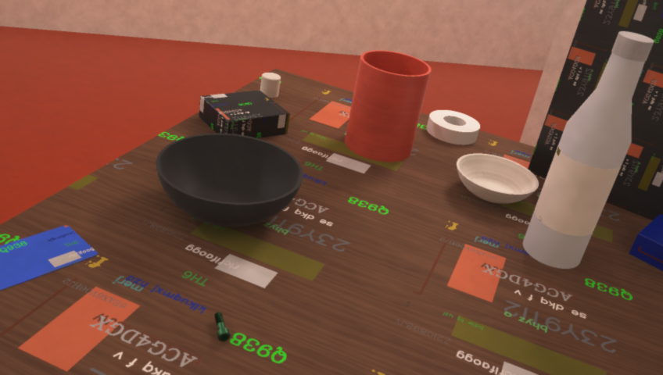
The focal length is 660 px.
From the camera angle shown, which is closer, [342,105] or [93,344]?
[93,344]

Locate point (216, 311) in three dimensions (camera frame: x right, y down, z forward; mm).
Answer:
(-92, 99, 529)

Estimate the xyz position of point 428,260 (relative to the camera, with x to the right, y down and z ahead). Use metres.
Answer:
(0.094, 0.071, 0.641)

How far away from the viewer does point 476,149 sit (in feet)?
2.91

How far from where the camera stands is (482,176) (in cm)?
80.5

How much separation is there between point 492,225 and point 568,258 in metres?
0.09

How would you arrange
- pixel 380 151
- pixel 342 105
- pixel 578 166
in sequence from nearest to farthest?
1. pixel 578 166
2. pixel 380 151
3. pixel 342 105

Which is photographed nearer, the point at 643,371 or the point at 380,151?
the point at 643,371

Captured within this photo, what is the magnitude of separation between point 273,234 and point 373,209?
4.92 inches

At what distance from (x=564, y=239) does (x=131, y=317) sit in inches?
16.13

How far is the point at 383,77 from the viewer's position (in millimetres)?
761

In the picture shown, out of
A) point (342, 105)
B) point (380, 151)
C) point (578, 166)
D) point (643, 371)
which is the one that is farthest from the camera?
point (342, 105)

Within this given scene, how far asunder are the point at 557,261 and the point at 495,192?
0.349ft

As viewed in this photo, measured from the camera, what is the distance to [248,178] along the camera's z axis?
0.70 m

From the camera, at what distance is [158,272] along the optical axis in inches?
22.04

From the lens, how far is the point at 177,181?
65.9cm

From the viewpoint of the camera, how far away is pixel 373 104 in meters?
0.78

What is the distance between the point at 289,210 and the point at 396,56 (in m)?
0.27

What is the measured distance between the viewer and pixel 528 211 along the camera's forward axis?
76.0 cm

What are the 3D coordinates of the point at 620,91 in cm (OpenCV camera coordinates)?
(25.6, -8.6, 58.9)

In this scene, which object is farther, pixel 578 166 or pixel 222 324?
pixel 578 166

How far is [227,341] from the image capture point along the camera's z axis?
502mm

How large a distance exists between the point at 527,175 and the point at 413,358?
0.35 meters
